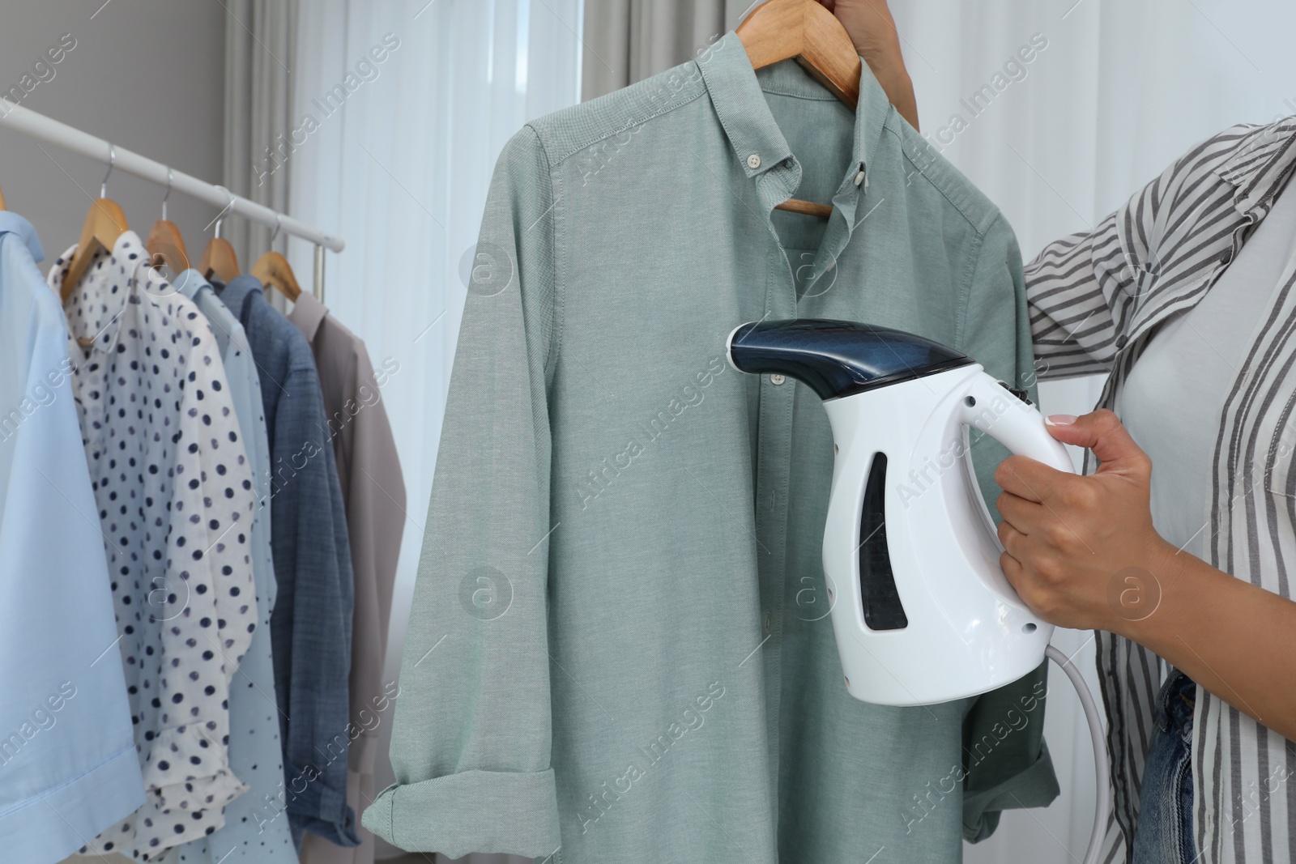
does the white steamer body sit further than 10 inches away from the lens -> Yes
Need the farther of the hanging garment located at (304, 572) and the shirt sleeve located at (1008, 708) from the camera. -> The hanging garment
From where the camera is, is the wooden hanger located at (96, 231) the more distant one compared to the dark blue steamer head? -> Yes
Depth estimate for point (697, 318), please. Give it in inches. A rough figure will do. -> 27 inches
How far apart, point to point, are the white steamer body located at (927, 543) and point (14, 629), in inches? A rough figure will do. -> 27 inches
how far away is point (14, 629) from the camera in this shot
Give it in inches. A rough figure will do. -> 30 inches
